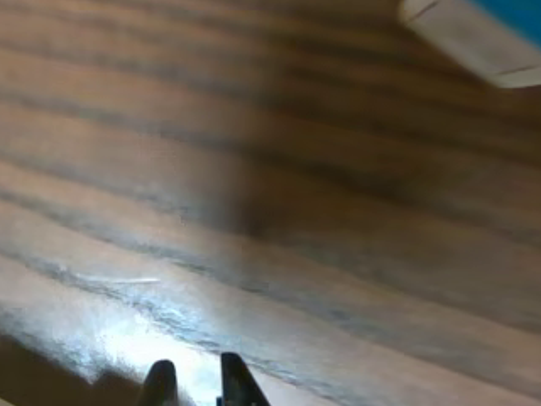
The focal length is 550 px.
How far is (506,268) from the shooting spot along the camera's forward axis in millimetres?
127

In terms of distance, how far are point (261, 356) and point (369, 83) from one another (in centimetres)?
6.6

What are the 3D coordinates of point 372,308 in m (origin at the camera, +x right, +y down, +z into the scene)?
(0.022, 0.024, 0.129)

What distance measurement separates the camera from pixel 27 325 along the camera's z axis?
0.130m

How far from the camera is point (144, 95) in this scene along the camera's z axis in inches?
4.82

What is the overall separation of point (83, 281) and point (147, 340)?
21 mm

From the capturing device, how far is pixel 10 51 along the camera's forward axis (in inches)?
4.76

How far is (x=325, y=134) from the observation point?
0.405ft

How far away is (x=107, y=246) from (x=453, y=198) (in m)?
0.078

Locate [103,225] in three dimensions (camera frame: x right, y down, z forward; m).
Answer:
(-0.040, 0.005, 0.126)

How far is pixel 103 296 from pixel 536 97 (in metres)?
0.105

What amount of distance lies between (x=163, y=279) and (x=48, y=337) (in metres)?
0.034

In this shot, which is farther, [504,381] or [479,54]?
[504,381]

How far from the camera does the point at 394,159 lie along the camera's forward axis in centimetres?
12.4

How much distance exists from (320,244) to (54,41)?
3.02 inches

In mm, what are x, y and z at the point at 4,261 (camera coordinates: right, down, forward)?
(-66, 15, 128)

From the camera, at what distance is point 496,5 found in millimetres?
90

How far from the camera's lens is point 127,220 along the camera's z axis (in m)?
0.126

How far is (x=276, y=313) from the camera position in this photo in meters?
0.129
